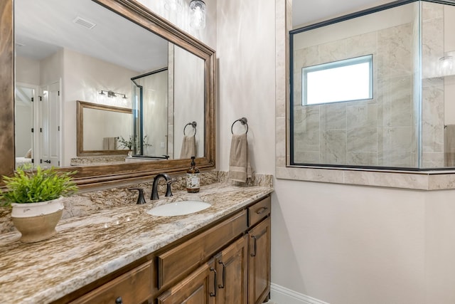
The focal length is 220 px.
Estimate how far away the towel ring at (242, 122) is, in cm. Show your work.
Opposite edges: (230, 127), (248, 127)
Real size ~ 15.6 cm
Size in pixels = 248 - 230 = 18 px
Depth = focal length * real size / size in pixels = 220 * 15.6 / 18 = 190.7 cm
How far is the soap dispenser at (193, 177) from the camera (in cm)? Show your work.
Opposite edges: (193, 156), (193, 192)
Real size ~ 27.3 cm
Size in pixels = 192 - 156 = 36 px
Depth = focal length * real size / size in pixels = 220 * 27.3 / 36 = 166.8 cm
